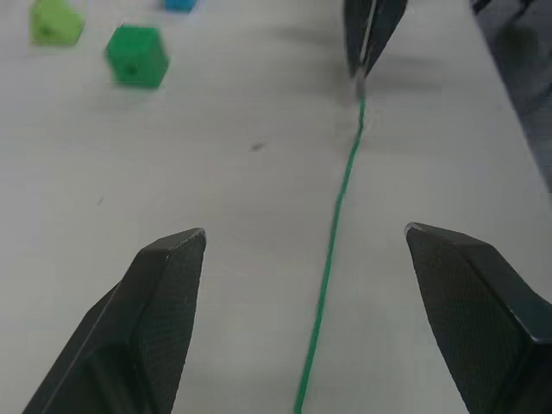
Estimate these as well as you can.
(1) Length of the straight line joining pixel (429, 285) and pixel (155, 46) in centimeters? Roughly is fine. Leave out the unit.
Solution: 23
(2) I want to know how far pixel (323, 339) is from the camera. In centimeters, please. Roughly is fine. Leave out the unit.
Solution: 15
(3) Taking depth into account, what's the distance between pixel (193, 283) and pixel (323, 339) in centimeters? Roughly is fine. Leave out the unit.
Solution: 8
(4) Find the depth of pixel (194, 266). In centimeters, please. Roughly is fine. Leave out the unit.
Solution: 9
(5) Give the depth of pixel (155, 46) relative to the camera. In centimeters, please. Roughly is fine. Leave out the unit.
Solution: 23
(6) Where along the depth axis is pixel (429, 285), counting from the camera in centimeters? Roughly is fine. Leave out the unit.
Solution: 9
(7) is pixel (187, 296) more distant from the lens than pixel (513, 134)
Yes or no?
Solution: No
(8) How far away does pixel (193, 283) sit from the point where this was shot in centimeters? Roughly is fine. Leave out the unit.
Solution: 9
